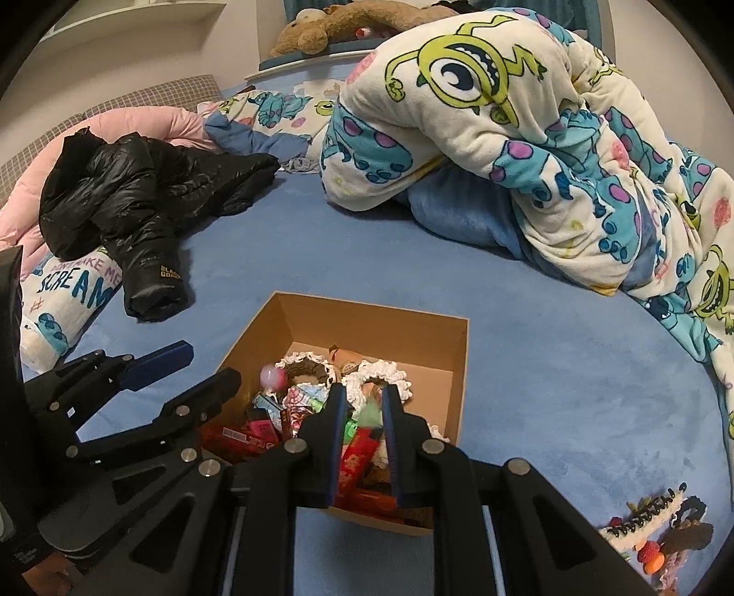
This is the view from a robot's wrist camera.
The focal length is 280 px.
Q1. How far is the black puffer jacket at x=137, y=206 from me, looking through this camera in inches? Round it.
A1. 15 in

Q2. For this image, determine the depth of the open cardboard box at x=367, y=316. (in inches) Round it.
A2. 11 in

Q3. From the camera's point of view, is the pink ball at x=273, y=376 or the small green bottle at x=369, y=410 farther away?
A3. the pink ball

Q4. How far apart, point to point, are the black puffer jacket at x=137, y=206 and the open cardboard box at x=367, y=316 in inches? Round it.
A4. 20 in

Q5. The surface at x=141, y=227 and the surface at x=267, y=330: which of them is farther from the lens?
A5. the surface at x=141, y=227

Q6. In this image, is the surface at x=575, y=436 over 5 in away from the camera?
A6. yes

